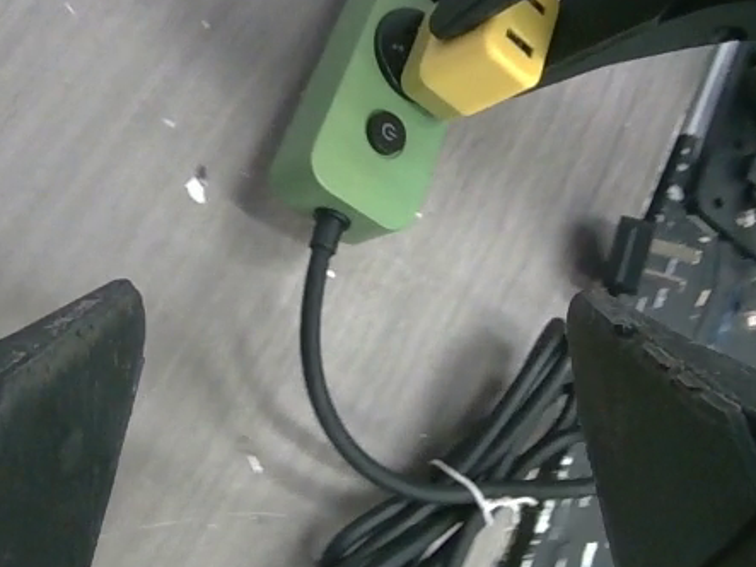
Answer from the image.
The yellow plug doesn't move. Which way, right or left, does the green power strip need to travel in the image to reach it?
Right
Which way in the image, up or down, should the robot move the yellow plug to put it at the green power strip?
Down
